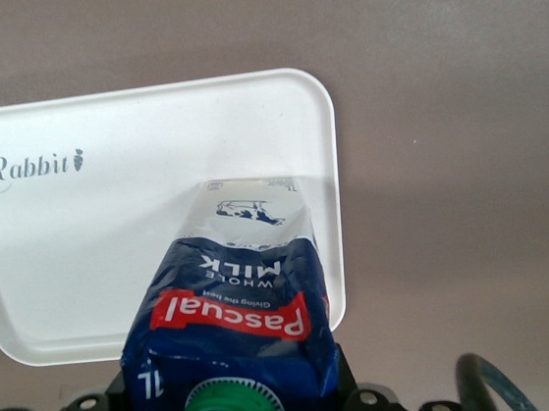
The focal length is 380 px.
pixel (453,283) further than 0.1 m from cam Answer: Yes.
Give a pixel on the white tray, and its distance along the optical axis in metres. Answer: (75,237), 0.297 m
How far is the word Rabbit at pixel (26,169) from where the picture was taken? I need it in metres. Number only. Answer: 0.281
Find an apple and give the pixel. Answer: Not visible.
